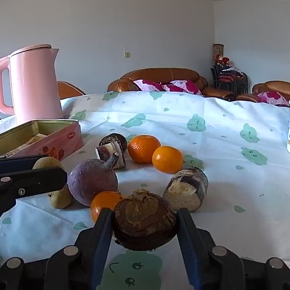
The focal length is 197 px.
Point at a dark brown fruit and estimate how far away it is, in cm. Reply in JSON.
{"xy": [145, 221], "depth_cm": 10.4}
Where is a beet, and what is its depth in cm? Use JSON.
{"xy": [93, 181], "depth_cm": 17.6}
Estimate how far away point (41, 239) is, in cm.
15.4
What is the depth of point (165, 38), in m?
3.079
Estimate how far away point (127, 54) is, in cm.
277.4
